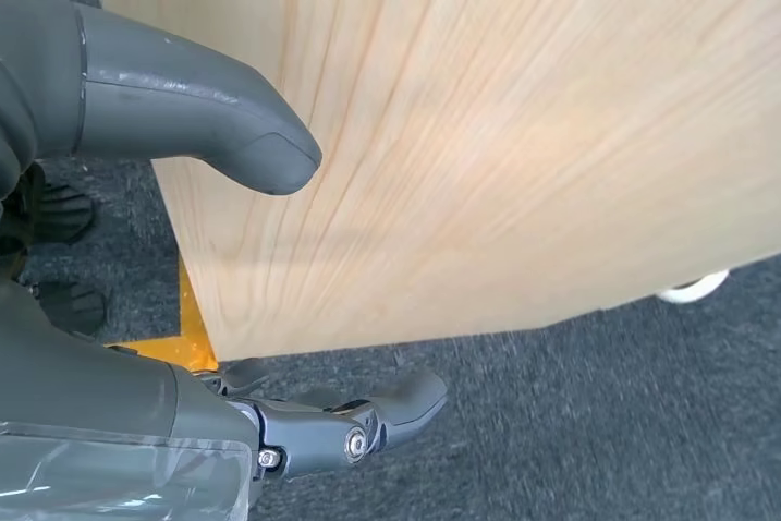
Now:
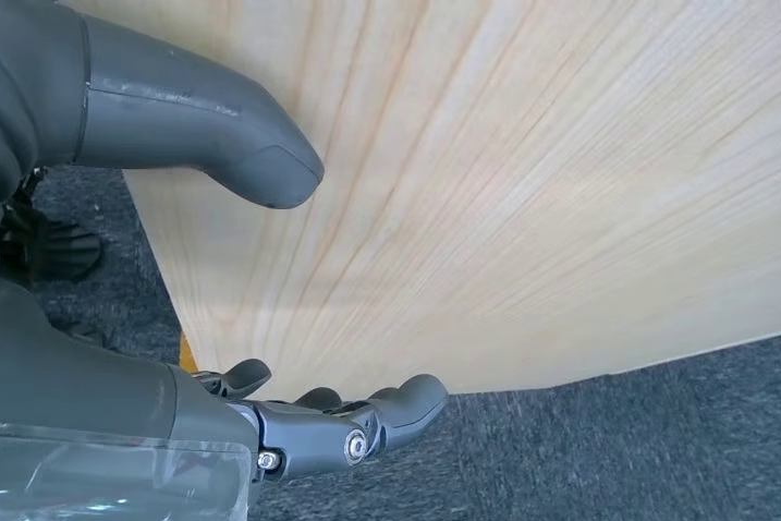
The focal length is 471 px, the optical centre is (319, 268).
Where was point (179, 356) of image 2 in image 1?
[179, 312]
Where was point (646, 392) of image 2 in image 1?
[636, 328]
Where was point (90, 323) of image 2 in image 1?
[88, 283]
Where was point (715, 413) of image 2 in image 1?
[701, 344]
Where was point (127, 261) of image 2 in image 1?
[121, 221]
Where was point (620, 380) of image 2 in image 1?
[611, 317]
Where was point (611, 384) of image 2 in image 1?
[603, 321]
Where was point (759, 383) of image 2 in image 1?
[745, 314]
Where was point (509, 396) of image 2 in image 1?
[504, 336]
